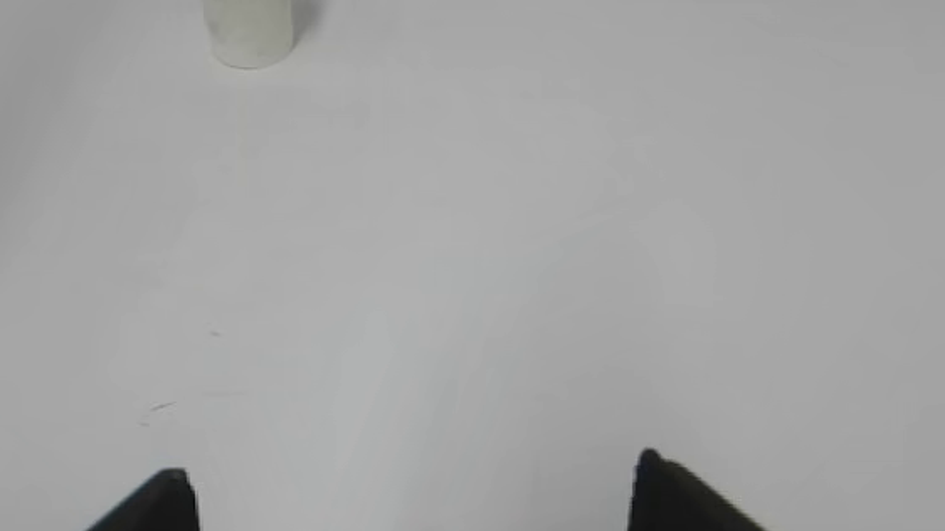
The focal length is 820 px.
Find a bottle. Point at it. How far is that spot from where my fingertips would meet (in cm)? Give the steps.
Where the fingertips would meet: pixel (414, 517), depth ~ 12.1 cm
Bottle: pixel (244, 4), depth ~ 49.0 cm
Ahead = object depth - fingertip depth = 49.0 - 12.1 = 36.9 cm
Right of the fingertips ~ -10.4 cm
Down from the fingertips ~ -22.6 cm
Distance = sqrt(ahead**2 + right**2 + down**2) = sqrt(36.9**2 + (-10.4)**2 + (-22.6)**2) = 44.5 cm
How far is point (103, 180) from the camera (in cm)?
46.3
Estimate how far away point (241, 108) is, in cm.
50.1
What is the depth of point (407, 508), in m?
0.353
